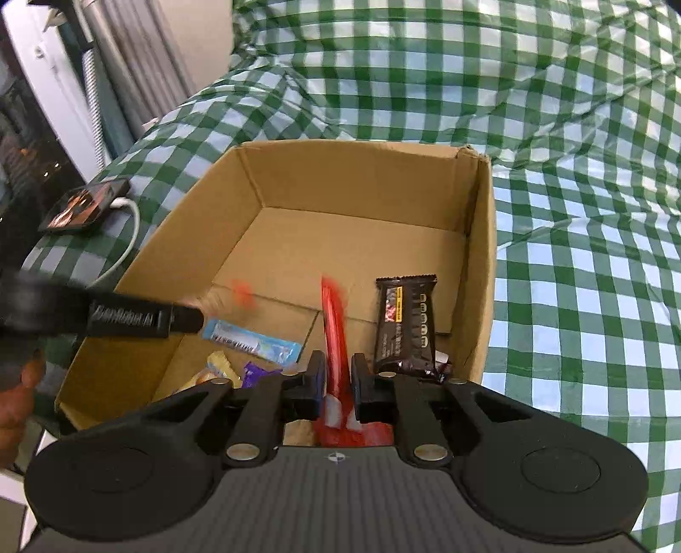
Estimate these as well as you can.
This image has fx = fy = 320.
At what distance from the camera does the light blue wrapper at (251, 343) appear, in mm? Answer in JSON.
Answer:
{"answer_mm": 292}
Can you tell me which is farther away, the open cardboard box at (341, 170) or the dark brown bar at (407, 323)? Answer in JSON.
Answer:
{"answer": "open cardboard box"}
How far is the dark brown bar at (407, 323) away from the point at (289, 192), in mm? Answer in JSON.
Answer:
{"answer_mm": 224}
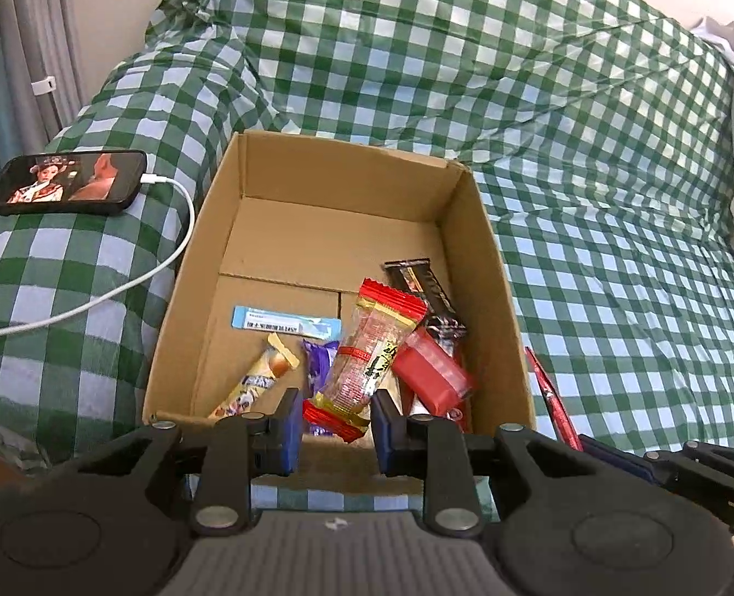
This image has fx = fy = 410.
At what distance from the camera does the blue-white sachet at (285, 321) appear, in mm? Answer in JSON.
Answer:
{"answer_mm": 414}
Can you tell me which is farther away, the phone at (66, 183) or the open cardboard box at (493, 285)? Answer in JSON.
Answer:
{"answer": "open cardboard box"}
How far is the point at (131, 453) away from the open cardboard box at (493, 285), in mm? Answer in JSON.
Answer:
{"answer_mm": 362}
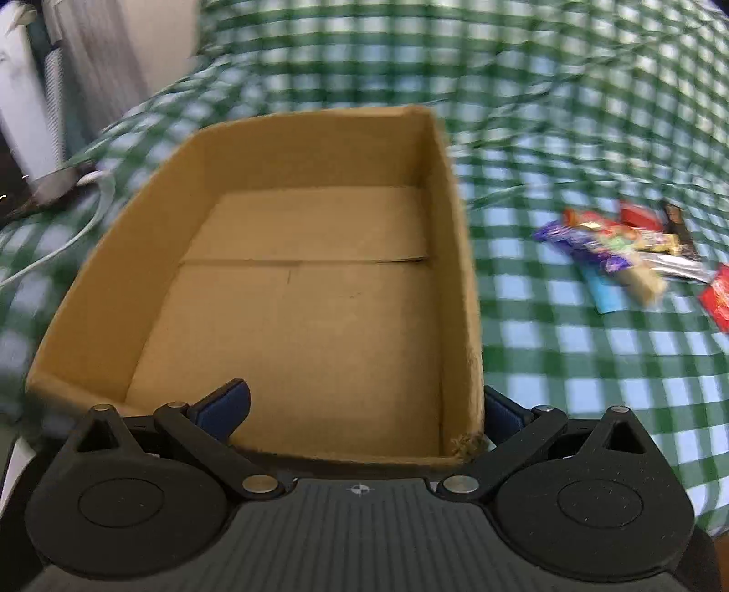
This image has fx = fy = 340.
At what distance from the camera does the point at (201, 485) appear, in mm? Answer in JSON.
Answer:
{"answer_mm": 53}
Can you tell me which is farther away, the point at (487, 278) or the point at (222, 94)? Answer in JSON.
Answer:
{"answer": "point at (222, 94)"}
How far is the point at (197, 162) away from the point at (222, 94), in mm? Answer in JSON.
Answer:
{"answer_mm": 209}
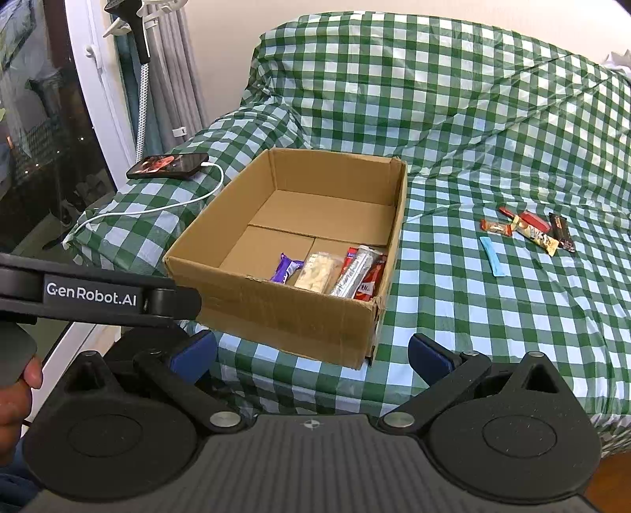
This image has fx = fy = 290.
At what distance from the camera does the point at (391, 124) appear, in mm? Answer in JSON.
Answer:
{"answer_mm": 697}
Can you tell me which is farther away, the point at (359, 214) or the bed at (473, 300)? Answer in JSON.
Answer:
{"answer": "point at (359, 214)"}
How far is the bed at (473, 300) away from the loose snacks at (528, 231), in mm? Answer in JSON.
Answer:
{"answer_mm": 249}
